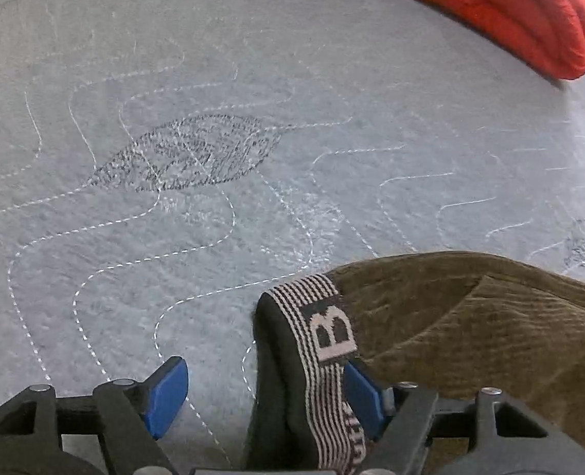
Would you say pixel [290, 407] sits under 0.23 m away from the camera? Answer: yes
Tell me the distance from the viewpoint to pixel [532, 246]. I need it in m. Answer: 0.304 m
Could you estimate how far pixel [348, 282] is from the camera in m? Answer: 0.192 m
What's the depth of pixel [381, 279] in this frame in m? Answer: 0.197 m
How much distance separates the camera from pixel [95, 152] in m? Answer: 0.237 m
